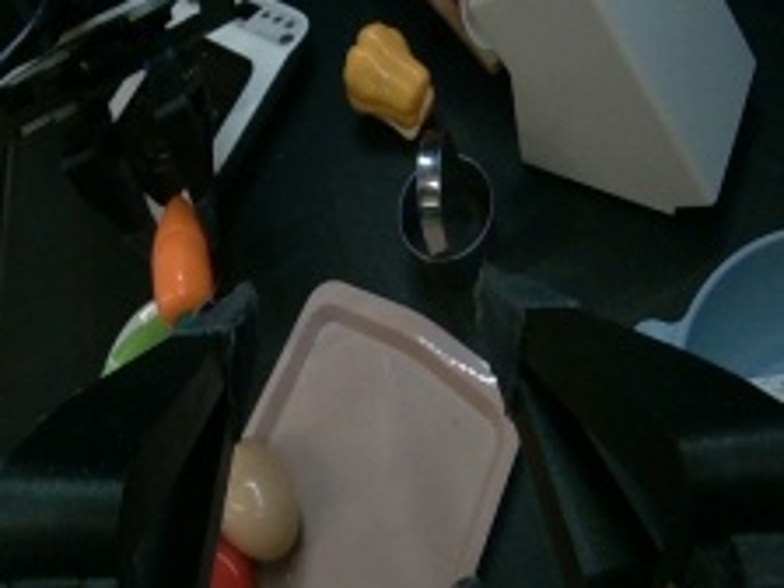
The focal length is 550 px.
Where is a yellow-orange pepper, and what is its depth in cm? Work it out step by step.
Location: (383, 82)
Edge pixels: (347, 56), (431, 98)
Size in pixels = sqrt((431 - 347)^2 + (98 - 56)^2) = 94 px
Physical size ≈ 6.3 cm
Distance from the camera = focal length * physical size / size in pixels = 550 * 6.3 / 94 = 36.9 cm
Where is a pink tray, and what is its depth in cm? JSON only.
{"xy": [397, 442], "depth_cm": 31.8}
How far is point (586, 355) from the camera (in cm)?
9.6
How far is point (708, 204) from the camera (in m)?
0.283
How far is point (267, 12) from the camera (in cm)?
47.5
